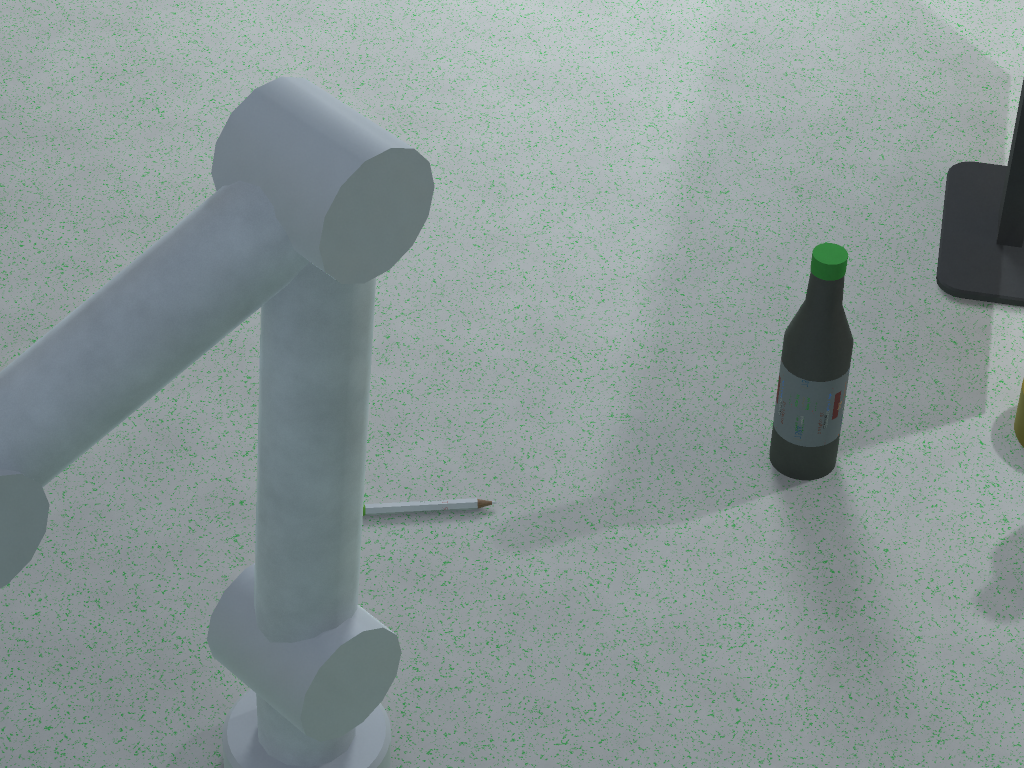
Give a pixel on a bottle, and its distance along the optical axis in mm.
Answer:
(814, 373), 2291 mm

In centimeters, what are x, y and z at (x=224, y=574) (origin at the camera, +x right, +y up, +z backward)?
(-24.3, -16.1, -225.9)

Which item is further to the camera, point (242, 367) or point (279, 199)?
point (242, 367)

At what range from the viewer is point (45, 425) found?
1.750 metres

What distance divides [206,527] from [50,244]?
43.4cm

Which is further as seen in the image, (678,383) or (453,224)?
(453,224)

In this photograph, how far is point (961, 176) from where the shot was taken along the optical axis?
106.75 inches

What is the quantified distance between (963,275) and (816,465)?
1.092 feet

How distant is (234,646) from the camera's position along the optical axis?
6.562 ft

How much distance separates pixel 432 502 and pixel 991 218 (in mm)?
696

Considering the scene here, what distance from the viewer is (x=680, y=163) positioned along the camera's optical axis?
8.960 ft

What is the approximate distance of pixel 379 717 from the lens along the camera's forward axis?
2.094 m

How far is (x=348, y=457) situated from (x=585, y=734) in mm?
388

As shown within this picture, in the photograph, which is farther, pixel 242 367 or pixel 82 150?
pixel 82 150

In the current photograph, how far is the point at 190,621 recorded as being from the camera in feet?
7.271

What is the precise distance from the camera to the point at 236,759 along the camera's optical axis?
2.057m

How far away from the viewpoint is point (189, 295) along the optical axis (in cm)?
173.7

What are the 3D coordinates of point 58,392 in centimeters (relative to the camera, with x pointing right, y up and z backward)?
(-29.6, -0.6, -174.6)
